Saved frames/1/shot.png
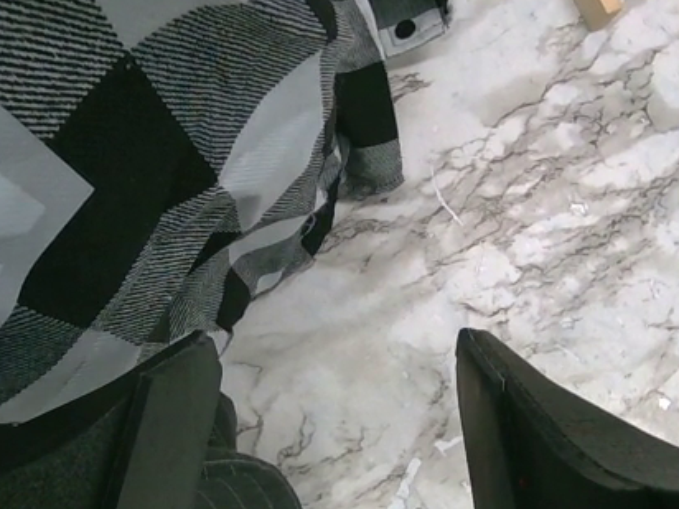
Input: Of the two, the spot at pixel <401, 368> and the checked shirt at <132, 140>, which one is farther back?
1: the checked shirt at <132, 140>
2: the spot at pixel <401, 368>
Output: 2
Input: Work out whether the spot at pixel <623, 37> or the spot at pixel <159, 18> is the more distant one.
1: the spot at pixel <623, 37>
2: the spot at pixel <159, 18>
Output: 1
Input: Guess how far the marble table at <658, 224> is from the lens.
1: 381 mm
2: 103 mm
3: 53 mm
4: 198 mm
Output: 1
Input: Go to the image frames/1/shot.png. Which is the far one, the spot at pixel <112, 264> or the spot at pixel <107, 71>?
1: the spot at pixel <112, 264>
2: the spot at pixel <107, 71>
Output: 1
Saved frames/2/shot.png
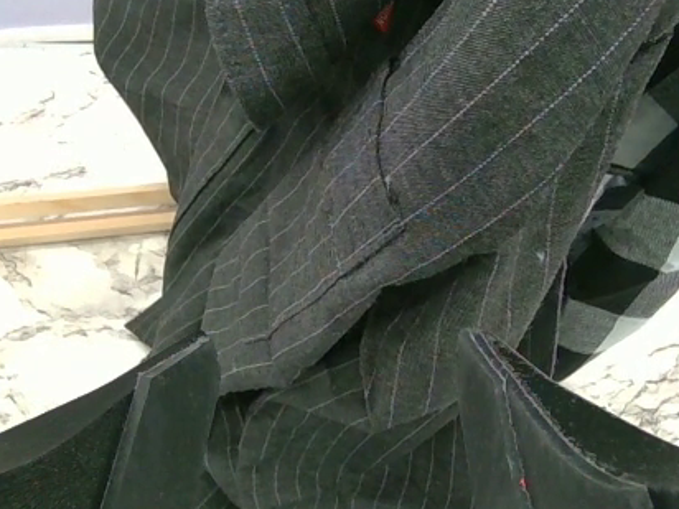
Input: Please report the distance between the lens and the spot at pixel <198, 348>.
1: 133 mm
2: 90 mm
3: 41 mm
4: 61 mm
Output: 1
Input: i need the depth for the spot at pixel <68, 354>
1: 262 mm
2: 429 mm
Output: 2
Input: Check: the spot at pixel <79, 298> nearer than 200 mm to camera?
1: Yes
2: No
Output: 2
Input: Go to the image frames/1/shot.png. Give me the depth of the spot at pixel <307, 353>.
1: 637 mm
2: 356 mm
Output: 2
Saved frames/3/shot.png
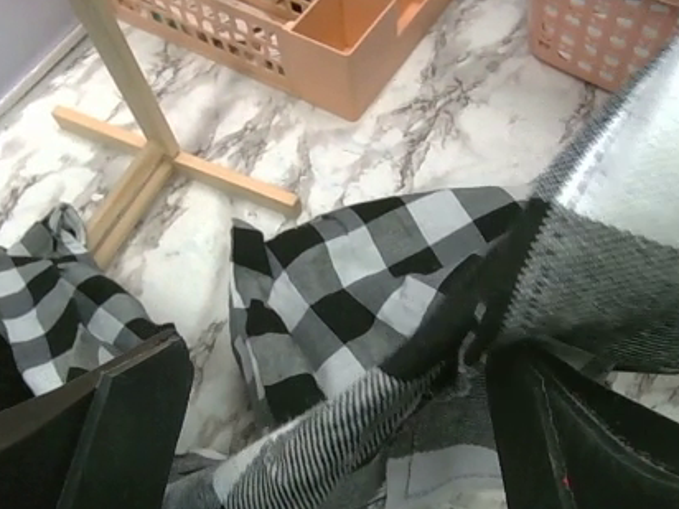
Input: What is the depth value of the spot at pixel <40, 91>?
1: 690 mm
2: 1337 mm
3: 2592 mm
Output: 1
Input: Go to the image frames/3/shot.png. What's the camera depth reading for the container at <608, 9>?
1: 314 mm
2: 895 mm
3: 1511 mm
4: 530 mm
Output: 4
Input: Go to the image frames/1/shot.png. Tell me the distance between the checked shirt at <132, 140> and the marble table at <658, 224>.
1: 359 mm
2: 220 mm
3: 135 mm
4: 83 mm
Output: 1
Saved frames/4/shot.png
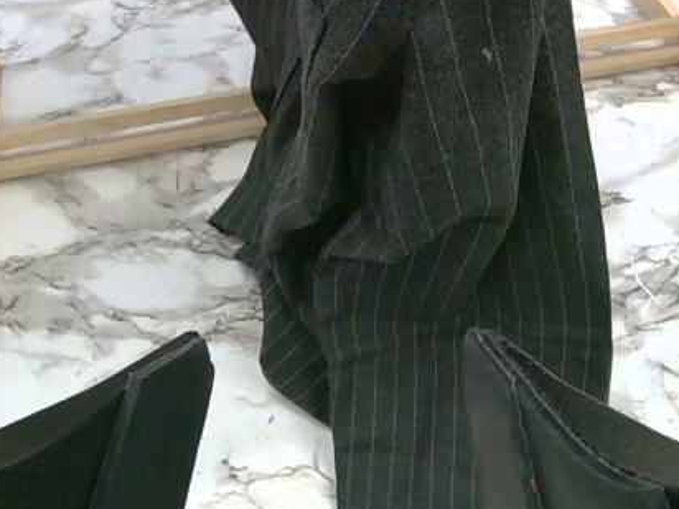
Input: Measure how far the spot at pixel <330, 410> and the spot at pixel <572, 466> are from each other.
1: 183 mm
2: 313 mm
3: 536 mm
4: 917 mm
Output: 2
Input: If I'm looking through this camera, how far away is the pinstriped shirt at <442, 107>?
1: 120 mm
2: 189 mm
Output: 2
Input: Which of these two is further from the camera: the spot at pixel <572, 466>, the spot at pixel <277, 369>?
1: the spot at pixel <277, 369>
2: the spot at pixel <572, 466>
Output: 1
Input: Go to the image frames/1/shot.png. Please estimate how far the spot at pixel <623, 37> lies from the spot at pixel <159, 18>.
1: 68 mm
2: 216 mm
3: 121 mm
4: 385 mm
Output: 4
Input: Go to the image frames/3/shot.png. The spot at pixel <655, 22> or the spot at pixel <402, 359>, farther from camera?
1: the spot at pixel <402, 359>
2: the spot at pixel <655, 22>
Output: 2
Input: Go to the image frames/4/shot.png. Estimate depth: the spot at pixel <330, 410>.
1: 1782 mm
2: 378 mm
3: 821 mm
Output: 2
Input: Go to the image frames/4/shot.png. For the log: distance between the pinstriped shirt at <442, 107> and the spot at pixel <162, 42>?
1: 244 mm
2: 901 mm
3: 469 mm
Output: 3
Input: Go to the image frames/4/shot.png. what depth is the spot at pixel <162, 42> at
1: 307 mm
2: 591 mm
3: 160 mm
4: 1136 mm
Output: 2
